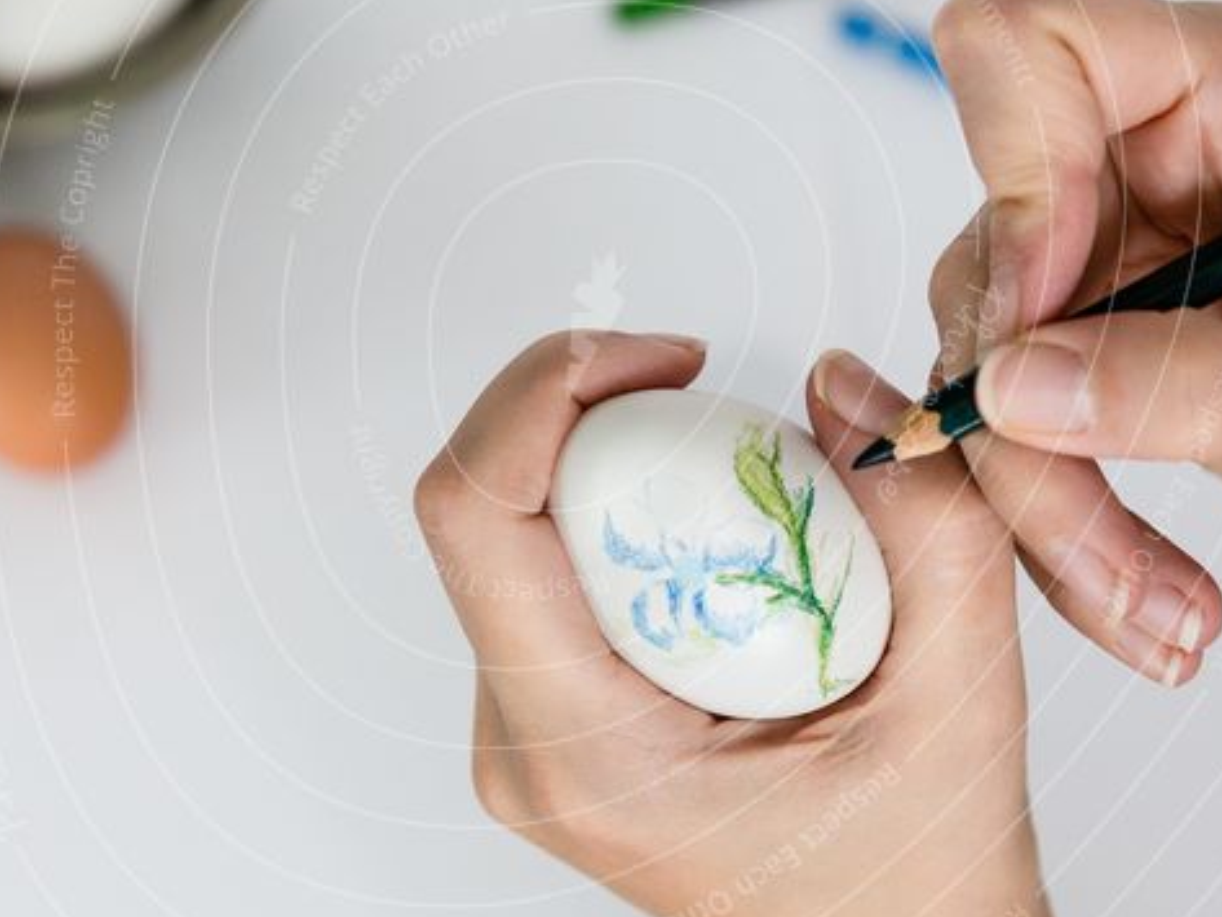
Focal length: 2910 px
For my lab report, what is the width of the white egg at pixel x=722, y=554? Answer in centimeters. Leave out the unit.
4.9
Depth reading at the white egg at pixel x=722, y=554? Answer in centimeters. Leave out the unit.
49.1
